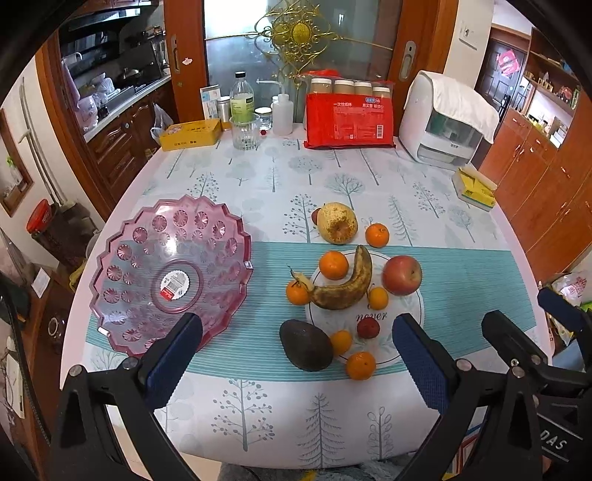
What's the spatial distance between the table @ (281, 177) and the pink bowl @ (170, 273) in cm?
Answer: 31.6 centimeters
Tell me the distance from the viewpoint to the red apple. (Unit: cm)
Answer: 31.5 centimeters
which one closer to camera, the small orange or the bottle?
Answer: the small orange
Give the depth of the yellow tin relative to the camera. (Unit: cm)
Answer: 55.0 centimeters
Which is closest to the camera between the brown-spotted banana and the dark avocado?
Answer: the dark avocado
I'm wondering how far the red apple @ (402, 275) is from the bottle @ (242, 99). (Unit: cm)
Answer: 61.1 centimeters
